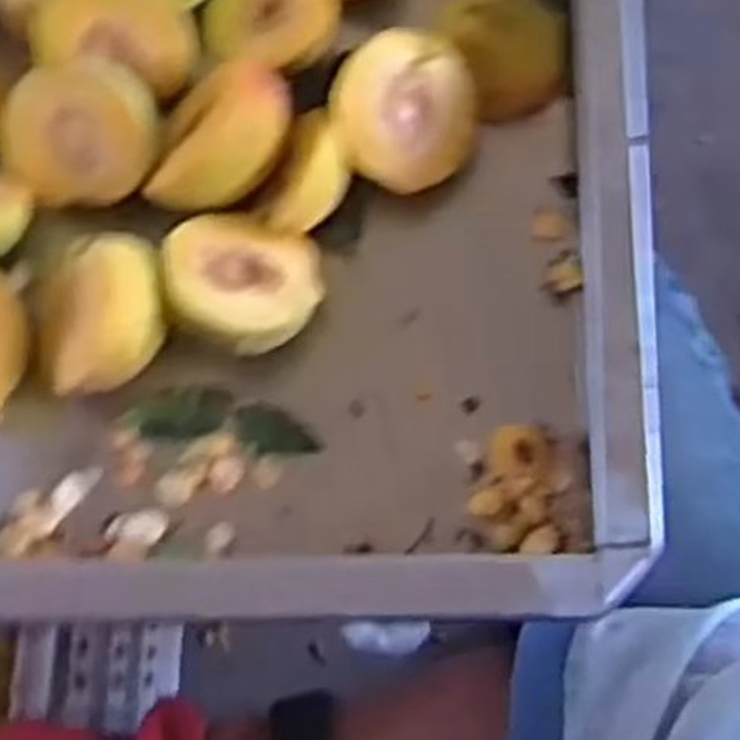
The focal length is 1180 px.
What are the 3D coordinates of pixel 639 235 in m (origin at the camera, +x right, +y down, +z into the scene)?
(0.102, -0.051, 0.442)

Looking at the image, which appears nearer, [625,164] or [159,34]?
[625,164]

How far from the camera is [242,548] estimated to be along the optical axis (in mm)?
470

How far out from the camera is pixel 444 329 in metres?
0.496

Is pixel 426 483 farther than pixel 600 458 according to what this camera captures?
Yes

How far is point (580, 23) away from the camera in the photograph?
0.472m

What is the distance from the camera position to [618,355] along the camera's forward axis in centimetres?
43.1

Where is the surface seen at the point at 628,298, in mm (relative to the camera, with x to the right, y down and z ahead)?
(97, -27, 437)

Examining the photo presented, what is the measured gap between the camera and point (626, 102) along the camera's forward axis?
1.500 ft

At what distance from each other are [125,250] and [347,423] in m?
0.111

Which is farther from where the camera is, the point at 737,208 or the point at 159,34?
the point at 737,208

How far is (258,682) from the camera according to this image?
83.5 centimetres

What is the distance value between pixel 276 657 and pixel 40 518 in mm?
391

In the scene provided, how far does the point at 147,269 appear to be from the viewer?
462mm

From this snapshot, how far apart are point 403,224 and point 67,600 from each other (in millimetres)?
201

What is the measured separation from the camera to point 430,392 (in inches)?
19.17

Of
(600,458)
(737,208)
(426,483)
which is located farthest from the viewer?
(737,208)

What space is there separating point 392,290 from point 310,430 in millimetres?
69

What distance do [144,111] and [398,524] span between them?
19.7 cm

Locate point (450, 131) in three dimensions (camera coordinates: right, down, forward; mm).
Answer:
(34, -100, 491)

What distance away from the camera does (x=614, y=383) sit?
1.402 feet

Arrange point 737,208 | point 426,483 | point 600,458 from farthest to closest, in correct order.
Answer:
point 737,208 → point 426,483 → point 600,458

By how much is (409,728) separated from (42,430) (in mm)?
189
